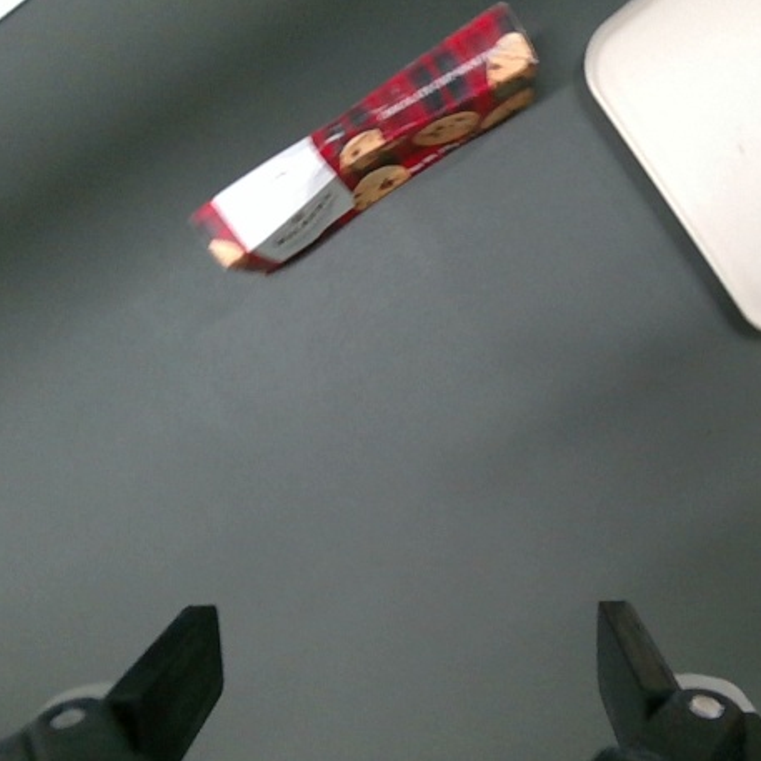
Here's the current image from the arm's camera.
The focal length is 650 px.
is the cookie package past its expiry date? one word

Unknown

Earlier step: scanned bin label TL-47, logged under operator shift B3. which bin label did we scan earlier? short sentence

The scanned bin label was TL-47.

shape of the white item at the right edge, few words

Flat with a rounded corner

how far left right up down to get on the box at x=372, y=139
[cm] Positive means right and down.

-3.5, -17.0

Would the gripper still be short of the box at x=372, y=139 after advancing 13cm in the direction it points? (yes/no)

yes

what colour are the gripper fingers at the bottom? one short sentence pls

The gripper fingers are black.

